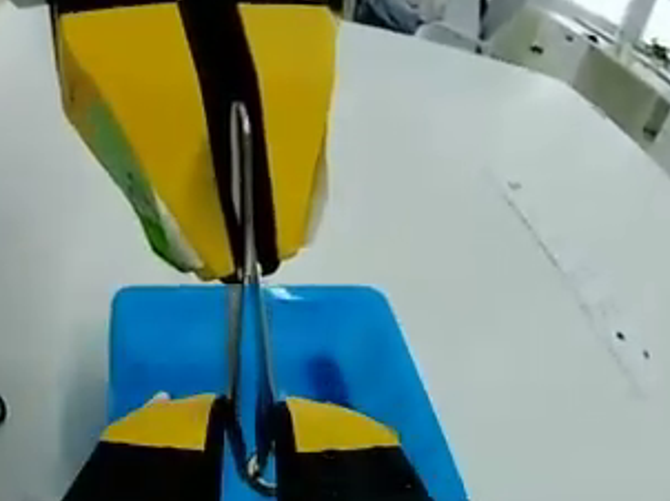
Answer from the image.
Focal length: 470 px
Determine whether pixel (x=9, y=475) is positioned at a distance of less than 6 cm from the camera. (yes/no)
no

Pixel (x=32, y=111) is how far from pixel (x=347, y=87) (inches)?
approximately 14.0 in

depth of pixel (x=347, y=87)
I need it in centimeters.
approximately 53.8 cm

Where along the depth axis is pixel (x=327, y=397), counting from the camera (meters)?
approximately 0.230 m

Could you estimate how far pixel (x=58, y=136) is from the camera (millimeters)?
approximately 309 mm

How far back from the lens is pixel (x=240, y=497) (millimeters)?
approximately 179 mm

